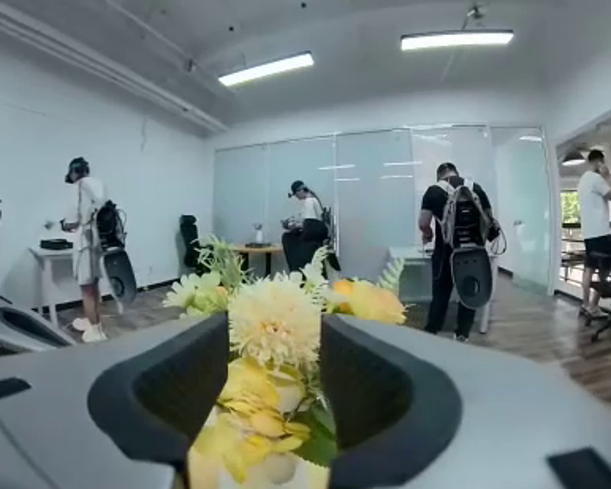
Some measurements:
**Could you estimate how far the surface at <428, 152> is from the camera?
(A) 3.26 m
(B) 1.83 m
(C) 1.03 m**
(A)

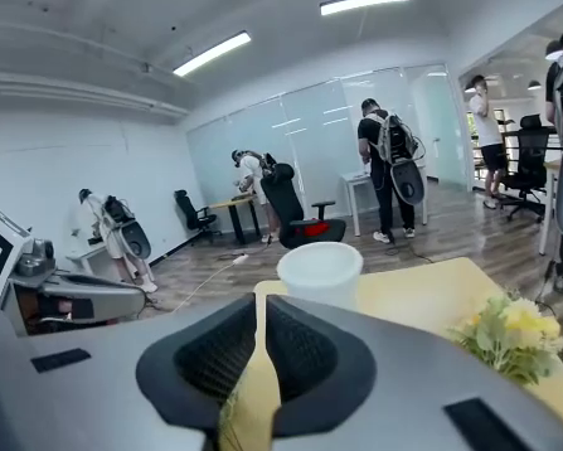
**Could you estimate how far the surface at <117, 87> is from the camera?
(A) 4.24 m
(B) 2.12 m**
(B)

